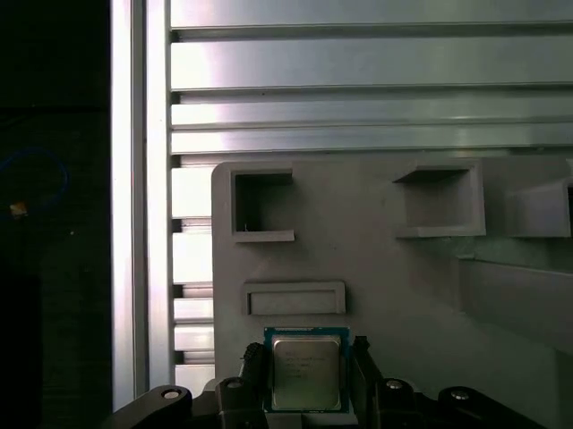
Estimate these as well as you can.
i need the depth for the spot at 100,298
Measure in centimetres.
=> 105.3
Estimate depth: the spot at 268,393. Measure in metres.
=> 0.148
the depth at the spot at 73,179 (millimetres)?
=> 1071
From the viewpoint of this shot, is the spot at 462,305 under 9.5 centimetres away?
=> no
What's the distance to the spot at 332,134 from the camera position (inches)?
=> 8.7
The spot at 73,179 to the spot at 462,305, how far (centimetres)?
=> 115.6
